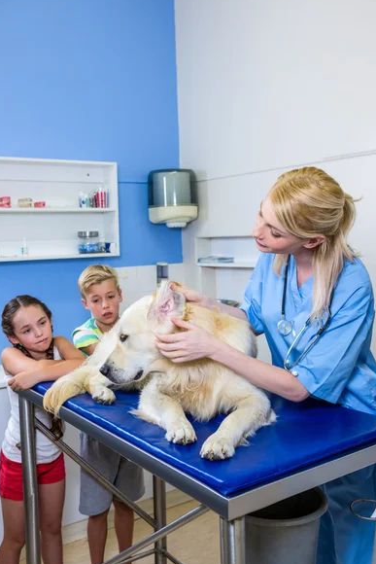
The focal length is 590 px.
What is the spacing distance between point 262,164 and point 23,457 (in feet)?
6.71

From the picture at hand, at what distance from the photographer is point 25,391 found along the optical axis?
6.75ft

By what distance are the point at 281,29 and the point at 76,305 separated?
1.96 metres

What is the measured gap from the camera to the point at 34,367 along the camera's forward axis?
2.07 metres

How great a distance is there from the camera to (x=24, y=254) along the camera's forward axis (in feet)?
11.0

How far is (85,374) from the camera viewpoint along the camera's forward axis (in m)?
1.92

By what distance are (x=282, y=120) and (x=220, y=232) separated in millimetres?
841

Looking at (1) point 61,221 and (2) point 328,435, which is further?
(1) point 61,221

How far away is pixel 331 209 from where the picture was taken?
1.56 m

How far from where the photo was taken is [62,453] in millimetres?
2388

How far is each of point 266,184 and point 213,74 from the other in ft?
2.87

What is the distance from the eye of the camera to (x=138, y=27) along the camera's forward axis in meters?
3.79

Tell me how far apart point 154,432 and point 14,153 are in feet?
7.68

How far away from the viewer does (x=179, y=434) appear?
1362 millimetres

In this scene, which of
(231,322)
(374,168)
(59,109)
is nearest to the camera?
(231,322)

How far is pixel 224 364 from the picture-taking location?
1.51 meters

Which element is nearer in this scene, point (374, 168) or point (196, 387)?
point (196, 387)

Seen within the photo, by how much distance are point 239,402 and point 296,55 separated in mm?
2171

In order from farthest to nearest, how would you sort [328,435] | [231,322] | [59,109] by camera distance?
[59,109] > [231,322] > [328,435]

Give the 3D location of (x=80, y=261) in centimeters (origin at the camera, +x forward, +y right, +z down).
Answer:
(360, -66, -13)

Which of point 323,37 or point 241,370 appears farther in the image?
point 323,37

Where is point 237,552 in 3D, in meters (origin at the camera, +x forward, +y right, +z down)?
(1.22, 0.10, 0.56)

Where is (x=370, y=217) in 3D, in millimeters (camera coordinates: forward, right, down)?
(2694, 839, -297)
